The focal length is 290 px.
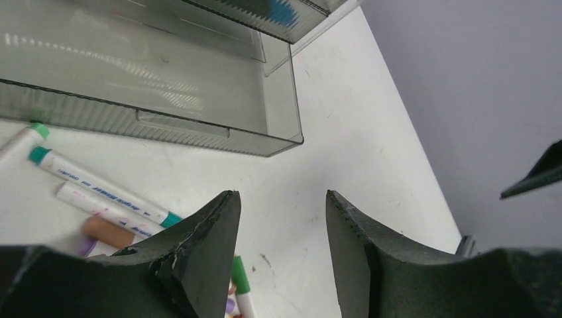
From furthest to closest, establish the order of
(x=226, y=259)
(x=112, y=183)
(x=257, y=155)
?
(x=257, y=155) > (x=112, y=183) > (x=226, y=259)

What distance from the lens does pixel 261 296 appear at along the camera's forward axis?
0.865ft

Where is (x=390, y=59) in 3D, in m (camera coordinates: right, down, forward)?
(0.255, -0.247, 0.691)

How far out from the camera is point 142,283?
0.05 metres

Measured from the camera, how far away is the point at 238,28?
0.34m

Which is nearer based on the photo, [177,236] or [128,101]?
[177,236]

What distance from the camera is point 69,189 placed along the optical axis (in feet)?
0.60

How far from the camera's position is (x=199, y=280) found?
81mm

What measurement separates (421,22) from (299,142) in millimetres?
535

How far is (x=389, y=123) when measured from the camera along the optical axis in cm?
54.8

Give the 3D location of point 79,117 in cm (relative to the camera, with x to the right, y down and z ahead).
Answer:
(-13.5, -2.9, 18.7)

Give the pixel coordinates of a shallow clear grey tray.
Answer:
(166, 99)

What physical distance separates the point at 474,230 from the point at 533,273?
793mm

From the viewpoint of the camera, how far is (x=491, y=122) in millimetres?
601

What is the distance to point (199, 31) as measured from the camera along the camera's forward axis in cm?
30.0

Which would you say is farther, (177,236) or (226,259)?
(226,259)

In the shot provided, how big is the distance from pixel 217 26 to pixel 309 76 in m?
0.15
